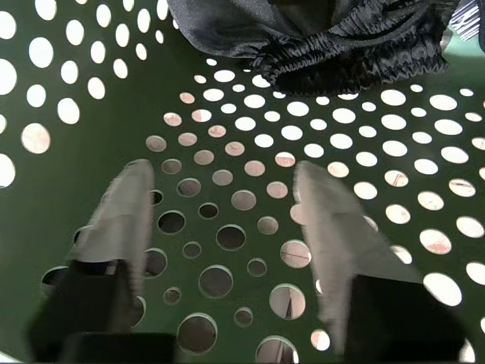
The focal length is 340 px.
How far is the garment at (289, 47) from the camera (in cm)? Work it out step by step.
Real size ~ 18.4 cm
Endpoints: (196, 47), (440, 47)
Size in the image = 440 - 196 = 244 px
Depth = focal length * real size / size in the image = 340 * 18.4 / 244 = 25.6 cm
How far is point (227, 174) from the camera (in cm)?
23.4
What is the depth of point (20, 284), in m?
0.177
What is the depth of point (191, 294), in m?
0.179
